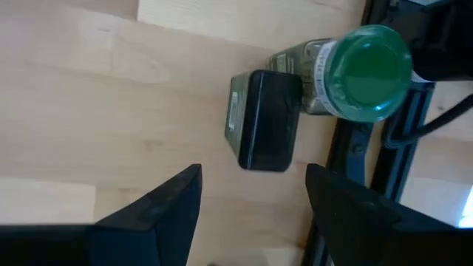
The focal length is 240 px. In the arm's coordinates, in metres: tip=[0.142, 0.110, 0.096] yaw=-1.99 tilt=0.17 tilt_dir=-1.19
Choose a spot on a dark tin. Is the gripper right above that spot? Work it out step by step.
Dark tin: pixel (265, 120)
Where the gripper would land: (247, 151)
Error right in the image ≈ 0.010 m
Error up in the image ≈ 0.019 m
Image right, in the arm's axes = (cos(yaw), sin(yaw)) = (cos(-1.99), sin(-1.99)) = (-0.407, -0.913)
Image up, in the arm's axes = (-sin(yaw), cos(yaw)) = (0.913, -0.407)
Move = error right × image right + error up × image up = 0.010 × (-0.407, -0.913) + 0.019 × (0.913, -0.407) = (0.013, -0.017) m
New position = tip + move = (0.142, 0.110) + (0.013, -0.017) = (0.155, 0.093) m
Distance to move = √(0.013² + (-0.017)²) = 0.021 m
Lined up (within 0.02 m)? 0.021 ≥ 0.02, so no
